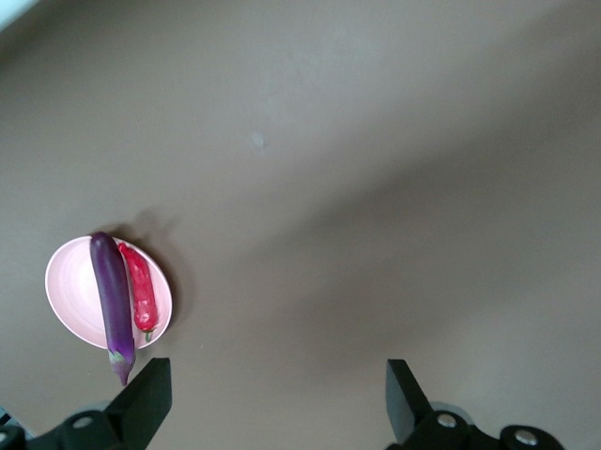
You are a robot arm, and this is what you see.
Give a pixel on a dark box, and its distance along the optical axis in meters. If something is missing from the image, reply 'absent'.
absent
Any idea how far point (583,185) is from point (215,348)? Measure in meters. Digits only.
0.583
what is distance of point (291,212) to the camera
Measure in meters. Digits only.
0.512
